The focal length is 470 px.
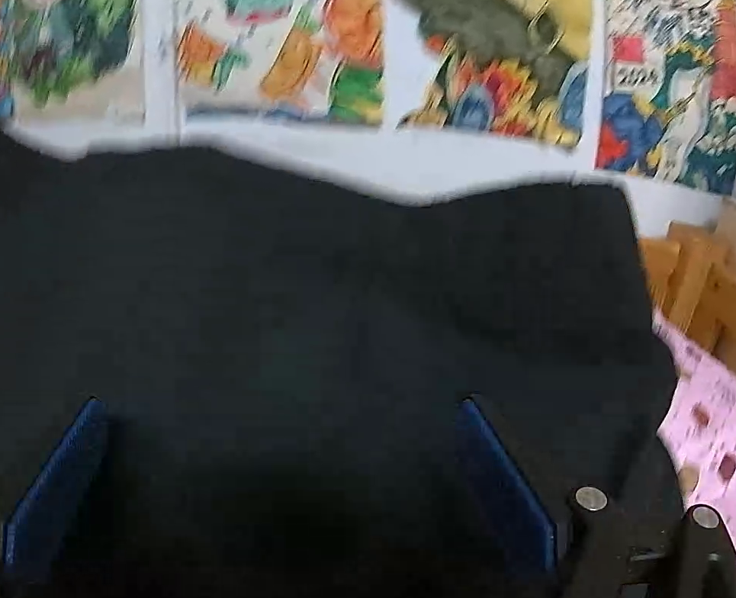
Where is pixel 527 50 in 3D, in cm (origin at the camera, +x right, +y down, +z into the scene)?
(19.8, -27.9, 48.3)

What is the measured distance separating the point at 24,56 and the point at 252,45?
372 millimetres

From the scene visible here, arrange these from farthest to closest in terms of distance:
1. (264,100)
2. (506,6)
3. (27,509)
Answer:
(264,100), (506,6), (27,509)

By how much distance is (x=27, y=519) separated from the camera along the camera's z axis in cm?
6.1

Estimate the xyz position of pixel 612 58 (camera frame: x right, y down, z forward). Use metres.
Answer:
(0.311, -0.276, 0.472)

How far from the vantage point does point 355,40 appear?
496mm

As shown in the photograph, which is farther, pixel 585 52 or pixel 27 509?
pixel 585 52

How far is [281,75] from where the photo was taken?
0.519 m

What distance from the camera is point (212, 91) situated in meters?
0.531

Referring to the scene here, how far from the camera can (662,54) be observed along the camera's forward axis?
0.459 meters

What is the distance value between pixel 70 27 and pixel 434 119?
51.0 centimetres

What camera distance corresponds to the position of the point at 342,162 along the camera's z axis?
1.851 ft

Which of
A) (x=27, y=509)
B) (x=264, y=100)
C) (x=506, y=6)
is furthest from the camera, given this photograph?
(x=264, y=100)

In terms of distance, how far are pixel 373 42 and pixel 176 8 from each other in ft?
0.821

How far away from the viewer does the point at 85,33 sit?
0.495 m

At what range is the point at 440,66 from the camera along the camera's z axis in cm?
50.4

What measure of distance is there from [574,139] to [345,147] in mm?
285

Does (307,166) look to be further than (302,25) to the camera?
Yes

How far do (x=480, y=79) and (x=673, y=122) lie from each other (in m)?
0.271

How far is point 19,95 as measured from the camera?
538 mm

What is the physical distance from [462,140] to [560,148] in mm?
126

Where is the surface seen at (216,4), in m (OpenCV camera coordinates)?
(-0.169, -0.355, 0.480)

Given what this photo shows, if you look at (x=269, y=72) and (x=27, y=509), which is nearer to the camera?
(x=27, y=509)
